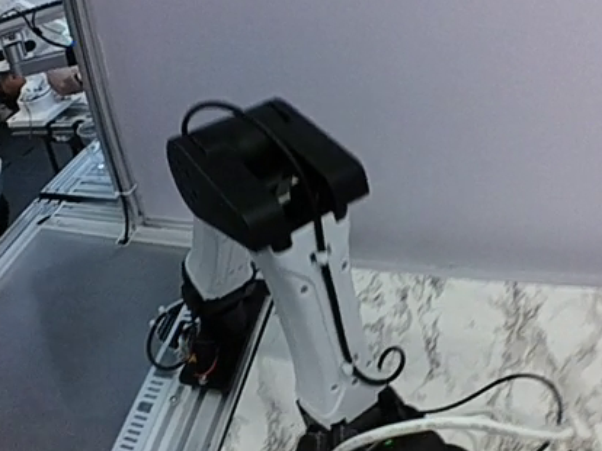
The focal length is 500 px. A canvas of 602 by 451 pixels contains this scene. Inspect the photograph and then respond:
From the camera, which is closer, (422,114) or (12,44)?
(422,114)

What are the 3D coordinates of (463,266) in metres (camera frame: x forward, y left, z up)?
(0.786, -0.263, -0.069)

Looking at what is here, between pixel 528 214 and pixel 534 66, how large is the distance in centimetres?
23.8

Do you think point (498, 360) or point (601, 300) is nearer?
point (498, 360)

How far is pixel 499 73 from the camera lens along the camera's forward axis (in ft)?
1.918

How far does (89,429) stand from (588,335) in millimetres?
675

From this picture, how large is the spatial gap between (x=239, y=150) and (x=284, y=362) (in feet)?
1.248

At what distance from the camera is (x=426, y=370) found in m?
0.606

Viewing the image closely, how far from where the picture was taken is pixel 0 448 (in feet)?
1.745

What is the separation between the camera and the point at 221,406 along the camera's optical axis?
23.14 inches

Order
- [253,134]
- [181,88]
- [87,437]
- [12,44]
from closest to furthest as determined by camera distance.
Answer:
1. [253,134]
2. [87,437]
3. [181,88]
4. [12,44]

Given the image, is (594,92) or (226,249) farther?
(594,92)

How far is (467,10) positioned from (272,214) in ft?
1.373

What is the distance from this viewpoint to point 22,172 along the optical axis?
8.062 ft

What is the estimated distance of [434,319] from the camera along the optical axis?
669mm

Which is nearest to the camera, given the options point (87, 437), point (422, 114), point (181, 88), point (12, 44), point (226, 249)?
point (226, 249)

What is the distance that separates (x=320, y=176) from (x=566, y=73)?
1.445ft

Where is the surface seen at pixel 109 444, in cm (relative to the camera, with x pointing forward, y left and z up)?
(54.5, 23.5, -26.8)

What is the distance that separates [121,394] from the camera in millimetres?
602

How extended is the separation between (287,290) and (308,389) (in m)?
0.104

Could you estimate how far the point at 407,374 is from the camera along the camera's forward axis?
603 millimetres

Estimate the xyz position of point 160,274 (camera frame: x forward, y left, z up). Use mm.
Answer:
(777, 223, -78)

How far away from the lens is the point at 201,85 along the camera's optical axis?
0.690 metres
